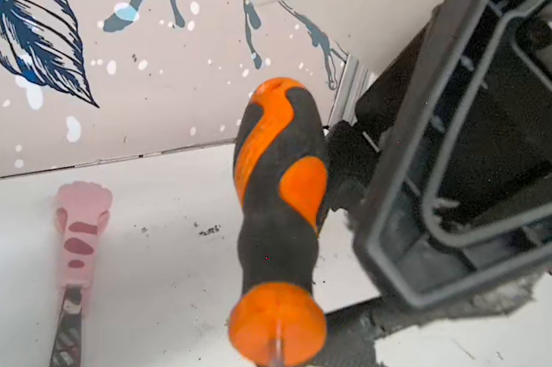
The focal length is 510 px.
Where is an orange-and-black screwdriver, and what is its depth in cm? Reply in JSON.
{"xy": [277, 321], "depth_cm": 9.9}
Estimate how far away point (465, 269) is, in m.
0.088
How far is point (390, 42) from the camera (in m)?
0.166
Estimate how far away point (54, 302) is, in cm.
37.5
